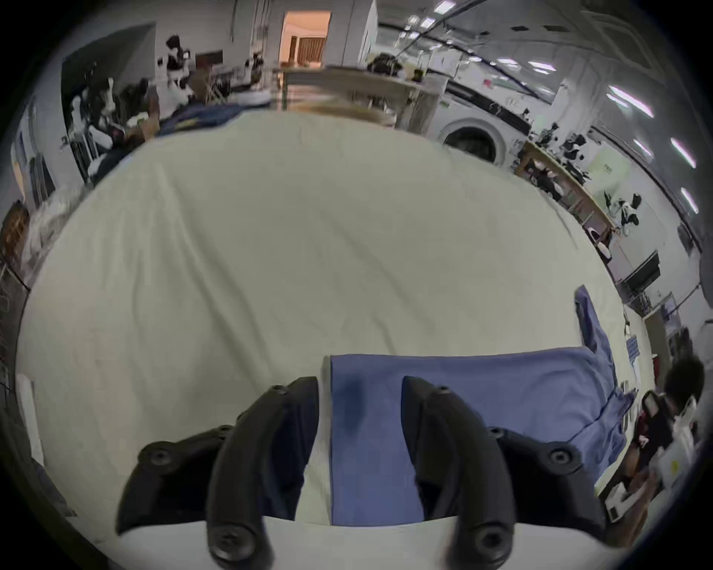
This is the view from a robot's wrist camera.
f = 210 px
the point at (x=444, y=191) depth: 367 mm.
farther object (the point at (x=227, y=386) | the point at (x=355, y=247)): The point at (x=355, y=247).
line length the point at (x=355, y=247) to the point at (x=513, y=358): 215 mm.
